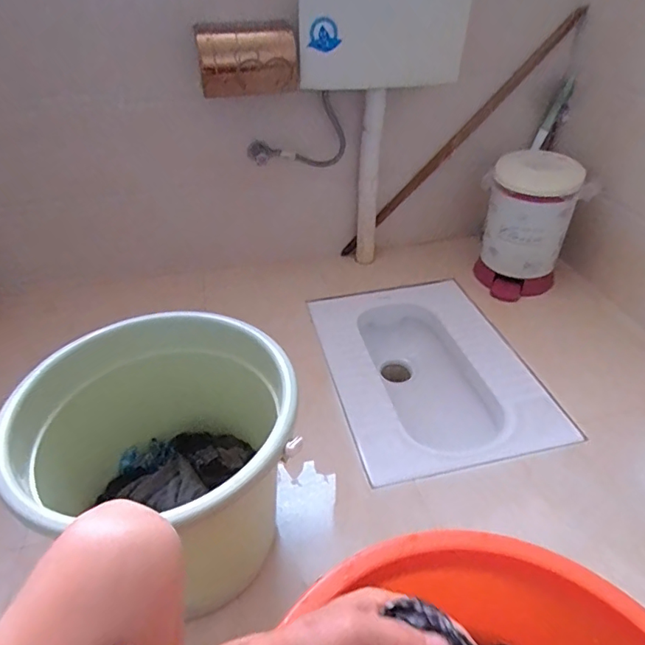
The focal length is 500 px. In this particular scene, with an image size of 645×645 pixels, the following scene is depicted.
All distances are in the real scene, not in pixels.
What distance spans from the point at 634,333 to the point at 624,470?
16.13 inches

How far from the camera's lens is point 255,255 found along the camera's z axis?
147.9 centimetres

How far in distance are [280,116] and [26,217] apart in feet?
2.080

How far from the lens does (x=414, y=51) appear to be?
116.7cm

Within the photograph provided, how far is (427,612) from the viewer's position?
0.971ft

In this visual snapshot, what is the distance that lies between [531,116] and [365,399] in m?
0.905

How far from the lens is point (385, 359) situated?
1.376 meters

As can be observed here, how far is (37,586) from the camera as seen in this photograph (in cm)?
32.2

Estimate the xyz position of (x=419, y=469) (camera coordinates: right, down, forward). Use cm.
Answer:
(17.6, 26.8, 92.2)

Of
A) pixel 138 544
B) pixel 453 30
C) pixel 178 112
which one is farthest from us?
pixel 178 112

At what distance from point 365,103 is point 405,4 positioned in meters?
0.219

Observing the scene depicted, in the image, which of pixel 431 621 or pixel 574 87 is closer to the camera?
pixel 431 621

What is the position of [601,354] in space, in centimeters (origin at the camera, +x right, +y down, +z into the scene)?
(63.0, 7.3, 114.1)

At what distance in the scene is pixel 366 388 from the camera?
3.633ft

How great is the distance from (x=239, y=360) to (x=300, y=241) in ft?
2.210

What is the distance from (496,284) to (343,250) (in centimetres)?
44.0

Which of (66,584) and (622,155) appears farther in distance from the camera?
(622,155)

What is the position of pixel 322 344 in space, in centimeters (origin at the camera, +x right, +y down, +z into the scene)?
(0.0, 5.3, 120.2)

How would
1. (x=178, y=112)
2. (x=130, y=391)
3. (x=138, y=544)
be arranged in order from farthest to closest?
(x=178, y=112)
(x=130, y=391)
(x=138, y=544)

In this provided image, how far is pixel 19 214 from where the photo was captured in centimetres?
113.8

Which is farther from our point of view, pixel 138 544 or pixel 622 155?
pixel 622 155

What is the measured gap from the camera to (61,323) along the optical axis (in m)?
1.333

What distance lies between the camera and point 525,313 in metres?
1.273
